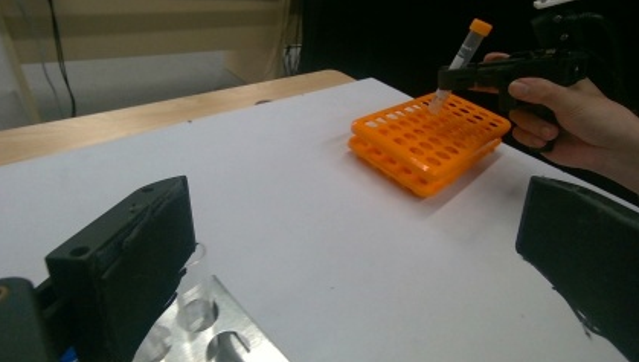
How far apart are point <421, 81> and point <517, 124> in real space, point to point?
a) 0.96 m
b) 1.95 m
a)
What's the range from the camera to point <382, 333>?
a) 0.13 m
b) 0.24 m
b)
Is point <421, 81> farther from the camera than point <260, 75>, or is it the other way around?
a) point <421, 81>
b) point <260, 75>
b)
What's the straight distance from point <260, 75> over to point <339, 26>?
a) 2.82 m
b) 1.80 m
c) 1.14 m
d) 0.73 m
d)
